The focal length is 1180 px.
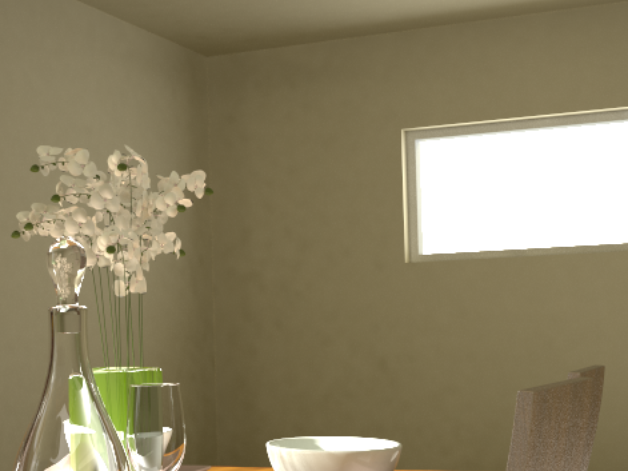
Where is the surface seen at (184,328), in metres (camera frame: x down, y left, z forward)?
(0.60, 0.83, 7.57)

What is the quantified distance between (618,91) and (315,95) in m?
1.93

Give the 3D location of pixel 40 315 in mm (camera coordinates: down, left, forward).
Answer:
(420, 1431, 6182)

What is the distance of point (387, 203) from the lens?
752 cm

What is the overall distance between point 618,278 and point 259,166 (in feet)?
8.06

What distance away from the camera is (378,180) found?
7.55 m

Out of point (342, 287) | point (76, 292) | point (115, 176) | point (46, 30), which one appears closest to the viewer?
point (76, 292)

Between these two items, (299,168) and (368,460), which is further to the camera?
(299,168)

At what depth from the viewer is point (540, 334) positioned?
7.08 meters

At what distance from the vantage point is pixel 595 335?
695 centimetres

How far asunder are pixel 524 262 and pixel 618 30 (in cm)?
146

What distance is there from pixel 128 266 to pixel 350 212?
5799 mm

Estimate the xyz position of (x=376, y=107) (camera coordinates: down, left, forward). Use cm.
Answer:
(-81, -40, 759)

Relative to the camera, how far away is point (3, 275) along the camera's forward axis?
592 cm

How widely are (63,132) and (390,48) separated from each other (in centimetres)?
223

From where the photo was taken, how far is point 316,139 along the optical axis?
774 cm

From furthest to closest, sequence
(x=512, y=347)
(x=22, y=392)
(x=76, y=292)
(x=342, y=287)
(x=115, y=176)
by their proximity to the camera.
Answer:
1. (x=342, y=287)
2. (x=512, y=347)
3. (x=22, y=392)
4. (x=115, y=176)
5. (x=76, y=292)

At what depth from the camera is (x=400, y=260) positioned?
746 cm

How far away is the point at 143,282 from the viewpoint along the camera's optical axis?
183cm

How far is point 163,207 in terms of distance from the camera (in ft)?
6.01

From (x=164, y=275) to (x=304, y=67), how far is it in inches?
65.2

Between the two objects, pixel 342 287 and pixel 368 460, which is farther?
pixel 342 287

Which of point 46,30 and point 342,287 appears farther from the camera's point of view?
point 342,287
